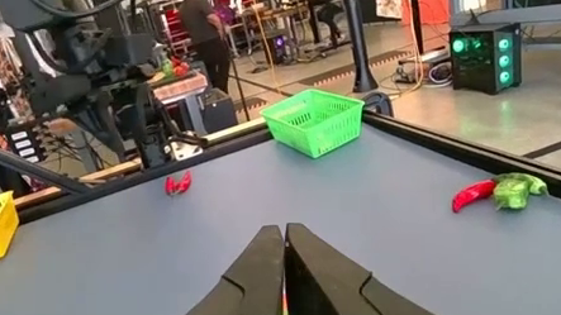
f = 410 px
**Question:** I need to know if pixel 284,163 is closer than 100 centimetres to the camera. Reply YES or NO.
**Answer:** YES

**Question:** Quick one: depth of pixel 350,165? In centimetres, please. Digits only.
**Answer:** 60.8

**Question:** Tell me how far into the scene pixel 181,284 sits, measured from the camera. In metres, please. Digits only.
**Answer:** 0.433

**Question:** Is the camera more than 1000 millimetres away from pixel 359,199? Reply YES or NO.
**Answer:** NO

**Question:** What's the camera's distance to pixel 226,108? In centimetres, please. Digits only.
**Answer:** 246.5

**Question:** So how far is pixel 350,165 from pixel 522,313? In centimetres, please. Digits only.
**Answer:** 33.9

